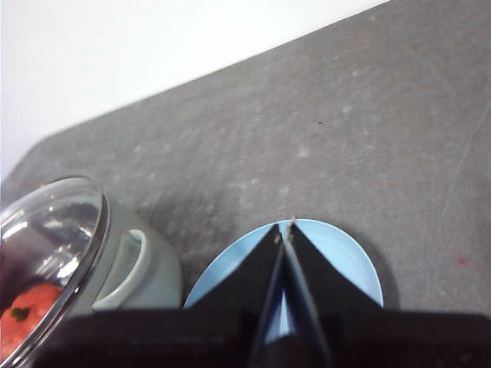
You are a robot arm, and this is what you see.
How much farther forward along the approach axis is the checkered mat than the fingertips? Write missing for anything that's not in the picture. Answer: missing
